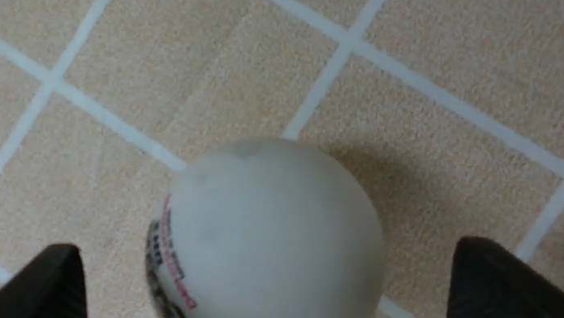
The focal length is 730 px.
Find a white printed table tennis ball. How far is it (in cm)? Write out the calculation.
Pixel: (265, 231)
Opposite edges: (146, 267), (382, 254)
Size in pixels = sqrt((382 - 146)**2 + (267 - 254)**2) = 236 px
Actual size ~ 3.7 cm
Depth = focal length * actual size / size in pixels = 730 * 3.7 / 236 = 11.4 cm
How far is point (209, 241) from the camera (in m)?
0.108
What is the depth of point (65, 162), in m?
0.152
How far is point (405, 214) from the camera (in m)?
0.140
